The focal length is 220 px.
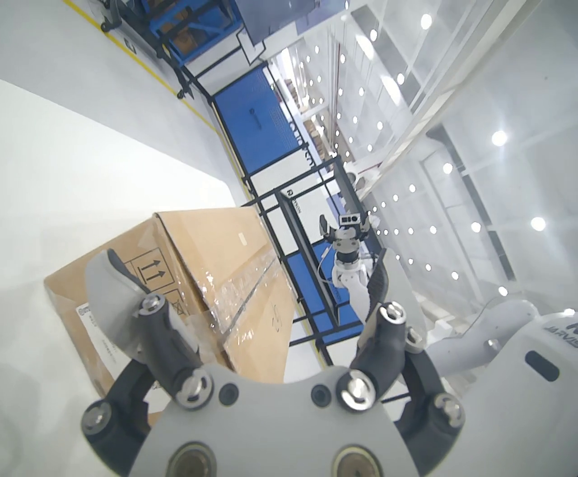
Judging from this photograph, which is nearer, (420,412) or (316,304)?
(420,412)

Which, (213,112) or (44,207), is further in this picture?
(213,112)

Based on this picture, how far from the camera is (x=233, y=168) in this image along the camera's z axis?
315.6 cm

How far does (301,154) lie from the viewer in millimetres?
3175

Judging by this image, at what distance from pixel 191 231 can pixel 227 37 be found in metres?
3.359

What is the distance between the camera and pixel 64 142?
0.281 meters

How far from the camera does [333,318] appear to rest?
1090 mm

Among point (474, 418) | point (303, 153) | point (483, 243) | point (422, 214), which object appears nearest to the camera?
point (474, 418)

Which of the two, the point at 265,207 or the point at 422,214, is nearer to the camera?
the point at 265,207

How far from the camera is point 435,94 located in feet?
12.594

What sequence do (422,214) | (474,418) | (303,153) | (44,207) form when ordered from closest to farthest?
(44,207) → (474,418) → (303,153) → (422,214)

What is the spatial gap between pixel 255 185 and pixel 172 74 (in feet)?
5.577

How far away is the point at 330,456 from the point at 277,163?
3433mm

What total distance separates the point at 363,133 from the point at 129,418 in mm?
6969

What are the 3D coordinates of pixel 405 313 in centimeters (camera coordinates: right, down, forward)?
(5.2, 2.8, 8.4)

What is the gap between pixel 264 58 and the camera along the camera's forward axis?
119.43 inches

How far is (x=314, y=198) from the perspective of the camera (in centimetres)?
308.0

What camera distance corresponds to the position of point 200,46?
231.7 centimetres

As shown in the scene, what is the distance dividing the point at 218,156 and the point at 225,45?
133.9 centimetres

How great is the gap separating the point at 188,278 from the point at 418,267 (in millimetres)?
7289

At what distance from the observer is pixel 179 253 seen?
17.0cm

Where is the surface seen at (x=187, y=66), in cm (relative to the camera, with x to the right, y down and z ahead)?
(-114.1, -227.0, 266.6)

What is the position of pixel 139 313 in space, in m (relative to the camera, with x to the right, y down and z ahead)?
(-0.046, 0.024, 0.071)
